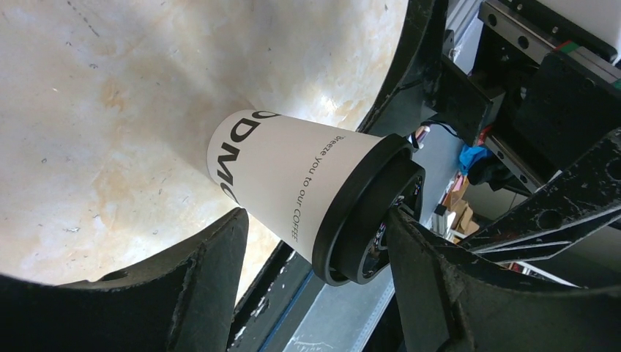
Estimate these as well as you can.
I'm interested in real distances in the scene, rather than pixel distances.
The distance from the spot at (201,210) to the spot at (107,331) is 176 mm.
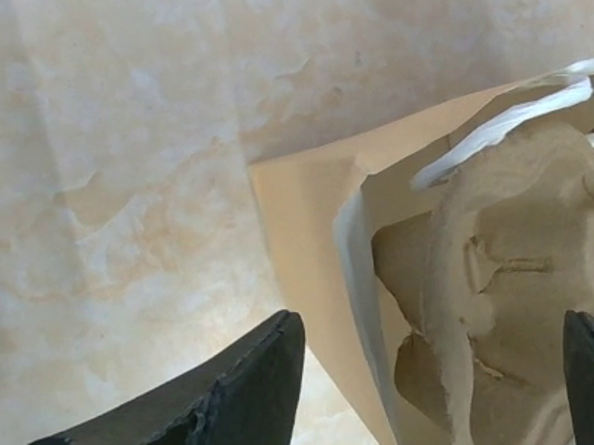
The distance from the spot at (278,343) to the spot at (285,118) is 315 mm.
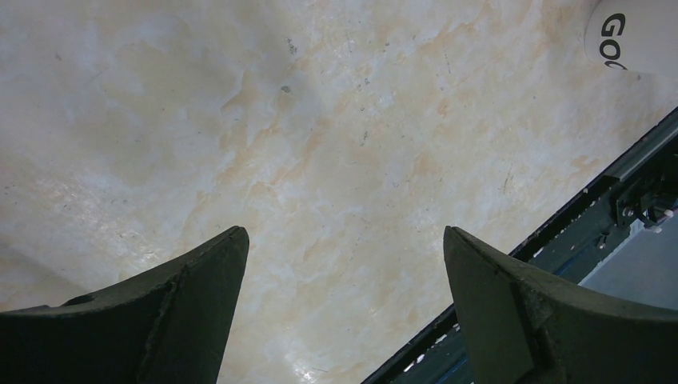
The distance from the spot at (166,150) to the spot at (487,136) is 258 mm.
